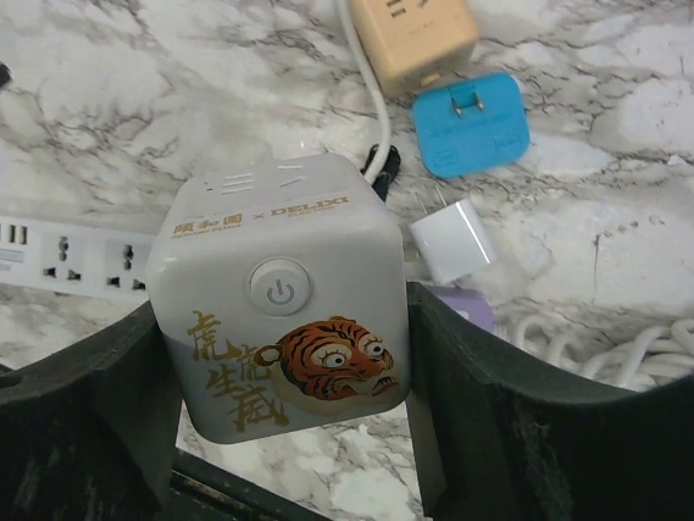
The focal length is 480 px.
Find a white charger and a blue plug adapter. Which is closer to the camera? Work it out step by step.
White charger: at (275, 267), depth: about 10.2 cm
Blue plug adapter: at (470, 123), depth: about 29.0 cm
Comparison: 10.2 < 29.0
Closer to the camera: white charger
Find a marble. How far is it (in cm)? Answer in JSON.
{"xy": [168, 57], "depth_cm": 33.8}
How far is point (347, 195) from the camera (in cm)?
11.7
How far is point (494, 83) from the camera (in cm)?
28.8
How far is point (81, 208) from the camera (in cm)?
35.7
